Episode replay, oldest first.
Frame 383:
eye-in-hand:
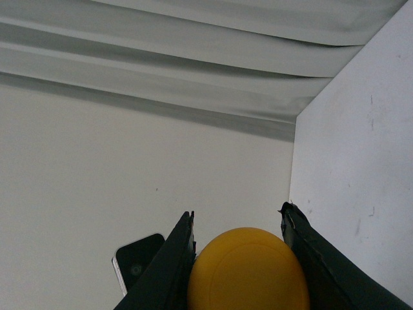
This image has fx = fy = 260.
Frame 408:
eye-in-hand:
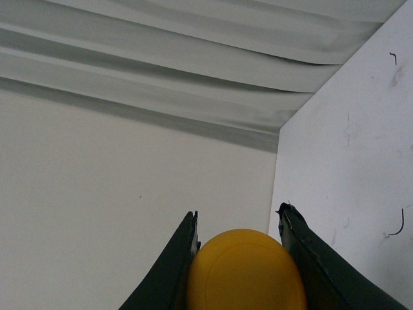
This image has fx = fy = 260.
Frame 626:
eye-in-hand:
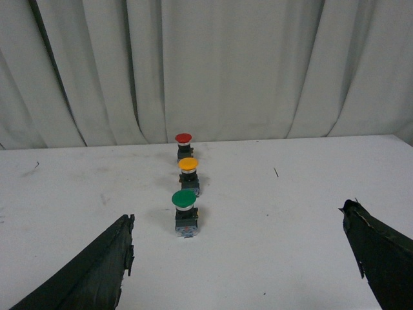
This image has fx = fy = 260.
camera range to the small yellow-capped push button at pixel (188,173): 48.4cm
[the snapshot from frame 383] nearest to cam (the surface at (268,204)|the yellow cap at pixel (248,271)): the yellow cap at pixel (248,271)
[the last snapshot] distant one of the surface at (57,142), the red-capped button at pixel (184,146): the surface at (57,142)
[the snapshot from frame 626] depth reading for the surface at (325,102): 64.2cm
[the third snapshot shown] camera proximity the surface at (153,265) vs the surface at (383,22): the surface at (153,265)
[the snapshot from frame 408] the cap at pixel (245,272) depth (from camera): 7.3cm
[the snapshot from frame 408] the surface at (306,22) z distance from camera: 45.6cm
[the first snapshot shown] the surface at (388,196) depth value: 39.6cm
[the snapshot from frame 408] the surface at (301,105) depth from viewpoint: 73.8cm
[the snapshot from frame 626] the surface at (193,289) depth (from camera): 35.2cm
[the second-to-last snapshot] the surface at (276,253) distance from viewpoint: 7.8cm
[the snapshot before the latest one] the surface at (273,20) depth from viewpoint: 45.3cm
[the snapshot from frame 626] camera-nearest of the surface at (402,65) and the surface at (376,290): the surface at (376,290)
